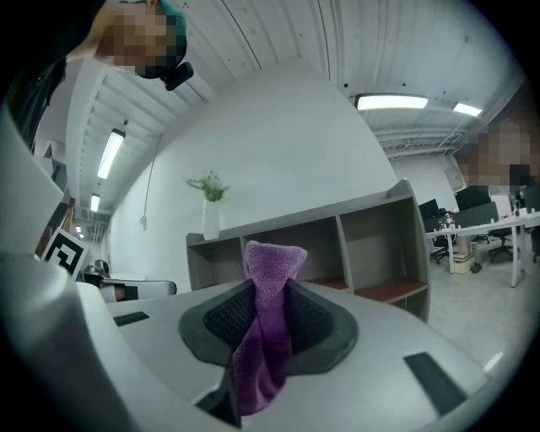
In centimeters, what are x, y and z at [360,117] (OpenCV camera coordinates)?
(47.0, -51.7, 48.4)

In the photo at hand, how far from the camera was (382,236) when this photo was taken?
0.380 metres

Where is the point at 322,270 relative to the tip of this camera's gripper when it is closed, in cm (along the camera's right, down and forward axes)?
(20.1, 15.0, 33.2)

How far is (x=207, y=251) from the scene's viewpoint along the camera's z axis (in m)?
0.608

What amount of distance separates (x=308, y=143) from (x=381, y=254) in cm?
56.8

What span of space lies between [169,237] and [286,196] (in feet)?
2.889

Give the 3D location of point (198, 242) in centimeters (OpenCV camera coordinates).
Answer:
(-30.6, 11.2, 49.4)

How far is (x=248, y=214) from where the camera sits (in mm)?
588

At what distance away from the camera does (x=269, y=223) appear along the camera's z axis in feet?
1.749

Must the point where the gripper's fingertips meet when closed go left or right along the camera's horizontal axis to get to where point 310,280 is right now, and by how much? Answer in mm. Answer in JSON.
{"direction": "right", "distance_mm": 158}

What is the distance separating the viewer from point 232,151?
2.304 feet

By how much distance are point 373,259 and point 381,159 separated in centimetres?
42.8

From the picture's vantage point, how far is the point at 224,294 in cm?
7.4

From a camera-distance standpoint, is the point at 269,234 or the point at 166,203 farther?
the point at 166,203

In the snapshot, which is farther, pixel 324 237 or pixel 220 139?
pixel 220 139

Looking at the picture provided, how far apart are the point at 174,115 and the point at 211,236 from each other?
1832 mm

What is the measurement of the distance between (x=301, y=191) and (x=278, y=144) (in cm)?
29.2

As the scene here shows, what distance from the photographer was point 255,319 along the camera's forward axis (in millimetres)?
99

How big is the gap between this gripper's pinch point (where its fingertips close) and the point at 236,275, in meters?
0.522

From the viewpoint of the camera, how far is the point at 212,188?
537 mm

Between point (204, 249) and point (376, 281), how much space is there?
76.3cm

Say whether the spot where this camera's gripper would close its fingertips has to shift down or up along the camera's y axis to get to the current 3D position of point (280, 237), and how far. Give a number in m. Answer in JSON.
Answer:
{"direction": "down", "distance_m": 0.034}

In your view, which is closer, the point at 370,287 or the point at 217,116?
the point at 370,287

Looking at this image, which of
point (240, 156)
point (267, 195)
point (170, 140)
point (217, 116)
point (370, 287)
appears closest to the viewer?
point (370, 287)

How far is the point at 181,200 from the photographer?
31.11 inches

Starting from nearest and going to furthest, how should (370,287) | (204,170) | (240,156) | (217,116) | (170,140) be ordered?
(370,287) < (240,156) < (204,170) < (217,116) < (170,140)

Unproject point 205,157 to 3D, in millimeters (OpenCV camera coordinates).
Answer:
(-455, -411, 784)
